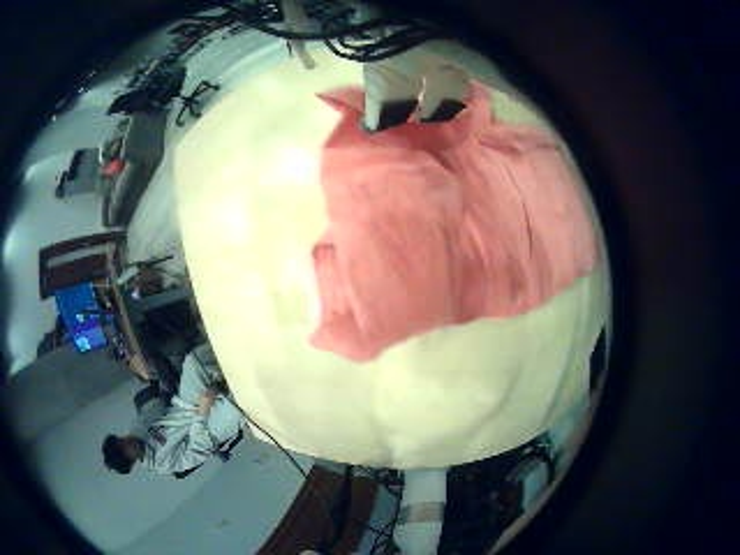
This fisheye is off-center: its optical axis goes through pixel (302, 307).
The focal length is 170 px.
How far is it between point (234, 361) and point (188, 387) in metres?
0.824

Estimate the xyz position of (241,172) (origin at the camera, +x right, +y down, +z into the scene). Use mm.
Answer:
(-86, -192, 197)

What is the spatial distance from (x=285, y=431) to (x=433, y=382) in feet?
1.001

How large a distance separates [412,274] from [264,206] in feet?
0.628

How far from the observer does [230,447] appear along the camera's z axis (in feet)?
3.099

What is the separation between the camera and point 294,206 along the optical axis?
18.3cm

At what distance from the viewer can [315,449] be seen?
0.991ft

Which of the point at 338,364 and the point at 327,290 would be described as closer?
the point at 327,290

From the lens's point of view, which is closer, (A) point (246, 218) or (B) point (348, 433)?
(A) point (246, 218)

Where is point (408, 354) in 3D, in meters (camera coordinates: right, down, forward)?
(0.120, 0.054, 0.175)

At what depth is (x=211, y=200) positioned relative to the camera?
23.4 cm

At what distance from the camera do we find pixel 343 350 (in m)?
0.103

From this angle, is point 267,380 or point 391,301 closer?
point 391,301

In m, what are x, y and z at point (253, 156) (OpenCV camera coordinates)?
(-0.067, -0.207, 0.182)

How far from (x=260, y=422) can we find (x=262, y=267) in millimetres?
353

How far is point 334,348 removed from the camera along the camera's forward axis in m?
0.107

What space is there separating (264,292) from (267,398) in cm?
21.4

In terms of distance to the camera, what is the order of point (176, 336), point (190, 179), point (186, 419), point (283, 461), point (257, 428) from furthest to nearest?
point (176, 336)
point (283, 461)
point (186, 419)
point (257, 428)
point (190, 179)

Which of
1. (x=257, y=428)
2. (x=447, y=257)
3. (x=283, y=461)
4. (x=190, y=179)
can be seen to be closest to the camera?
(x=447, y=257)

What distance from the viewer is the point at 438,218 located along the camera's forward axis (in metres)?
0.083

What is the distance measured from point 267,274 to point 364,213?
158mm

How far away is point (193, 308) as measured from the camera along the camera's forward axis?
1679 mm

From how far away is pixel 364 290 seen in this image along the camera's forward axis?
0.094 m
